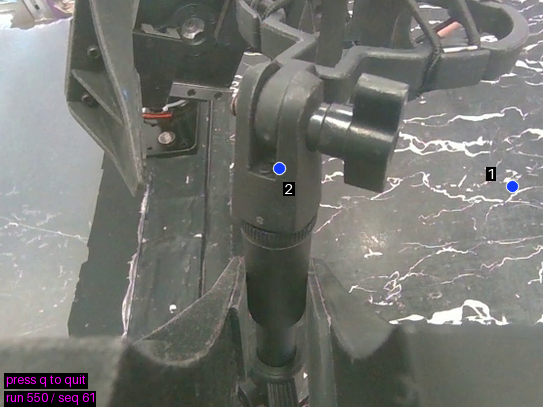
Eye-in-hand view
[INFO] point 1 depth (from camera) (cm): 41
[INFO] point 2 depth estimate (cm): 10
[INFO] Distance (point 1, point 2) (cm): 39
